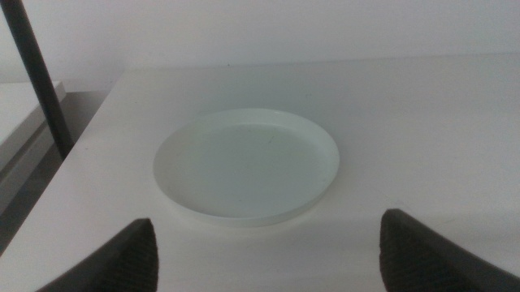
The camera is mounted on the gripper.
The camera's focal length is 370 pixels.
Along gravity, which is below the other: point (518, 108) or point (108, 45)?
point (518, 108)

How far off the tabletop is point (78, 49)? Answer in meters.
about 0.043 m

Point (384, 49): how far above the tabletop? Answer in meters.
about 0.017 m

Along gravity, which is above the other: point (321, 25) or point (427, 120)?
point (321, 25)

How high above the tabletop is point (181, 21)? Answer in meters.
about 0.081 m

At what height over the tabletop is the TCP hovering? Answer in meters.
about 0.141 m

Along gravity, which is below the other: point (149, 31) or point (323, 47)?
point (323, 47)

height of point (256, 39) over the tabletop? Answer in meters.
about 0.045 m

